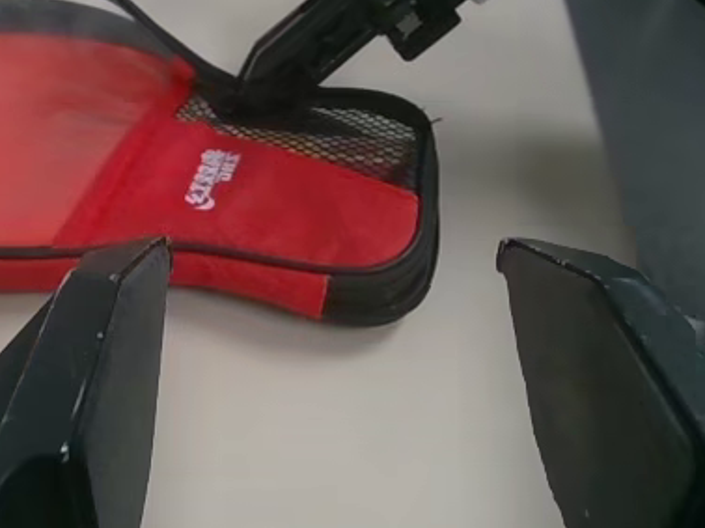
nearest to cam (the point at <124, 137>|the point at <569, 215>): The point at <124, 137>.
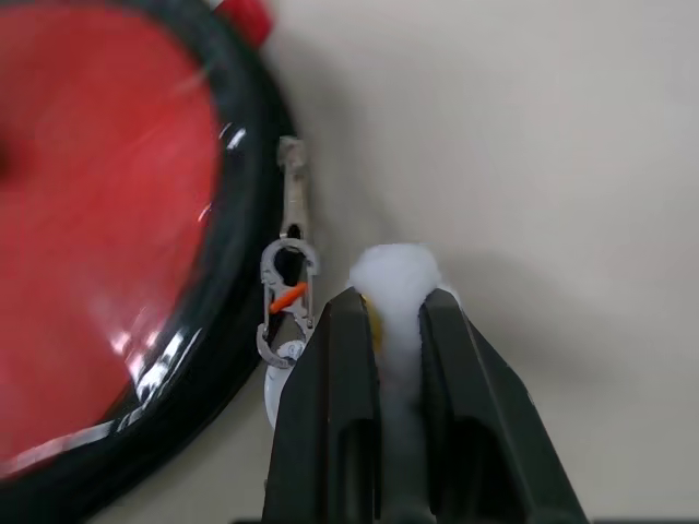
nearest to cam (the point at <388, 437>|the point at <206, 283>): The point at <388, 437>.
